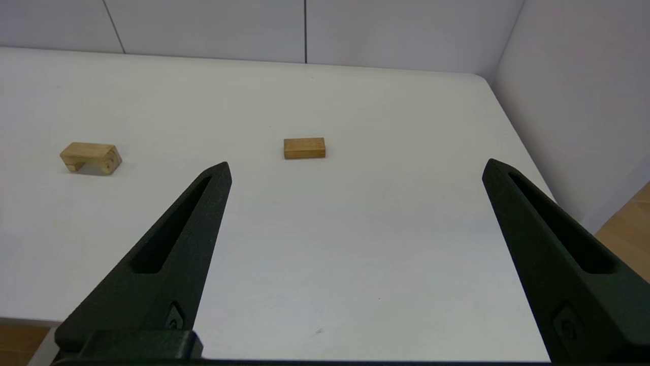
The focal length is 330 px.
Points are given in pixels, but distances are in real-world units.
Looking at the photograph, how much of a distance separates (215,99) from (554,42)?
1.772 ft

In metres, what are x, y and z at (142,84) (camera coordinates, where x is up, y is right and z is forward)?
(0.186, -0.340, 0.605)

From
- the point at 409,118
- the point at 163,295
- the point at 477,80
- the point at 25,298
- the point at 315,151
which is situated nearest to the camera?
the point at 163,295

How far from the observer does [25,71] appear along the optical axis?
640mm

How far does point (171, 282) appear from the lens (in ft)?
0.250

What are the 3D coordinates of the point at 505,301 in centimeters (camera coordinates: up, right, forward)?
(-11.0, 17.0, 30.7)

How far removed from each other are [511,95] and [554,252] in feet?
1.981

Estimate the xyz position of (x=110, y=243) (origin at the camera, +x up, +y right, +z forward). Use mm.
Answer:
(-63, -232, 351)

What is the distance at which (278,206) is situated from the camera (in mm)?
391

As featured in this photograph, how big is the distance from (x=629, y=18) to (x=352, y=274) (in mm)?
416

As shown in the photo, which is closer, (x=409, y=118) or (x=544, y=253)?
(x=544, y=253)

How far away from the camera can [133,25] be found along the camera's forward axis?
2.132 feet

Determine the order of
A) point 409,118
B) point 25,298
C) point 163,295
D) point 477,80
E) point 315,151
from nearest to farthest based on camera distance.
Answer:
1. point 163,295
2. point 25,298
3. point 315,151
4. point 409,118
5. point 477,80

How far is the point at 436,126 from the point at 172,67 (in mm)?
522

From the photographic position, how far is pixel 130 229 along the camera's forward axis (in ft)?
1.195

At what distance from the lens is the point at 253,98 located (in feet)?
1.865

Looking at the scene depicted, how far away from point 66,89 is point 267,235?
0.520m

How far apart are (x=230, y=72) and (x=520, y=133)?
1.772 ft

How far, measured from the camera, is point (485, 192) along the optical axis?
41.1 centimetres

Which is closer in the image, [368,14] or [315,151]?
[315,151]

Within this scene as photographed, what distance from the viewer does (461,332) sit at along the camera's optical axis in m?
0.286

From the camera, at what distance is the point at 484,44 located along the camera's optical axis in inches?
24.24

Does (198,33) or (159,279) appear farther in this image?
(198,33)
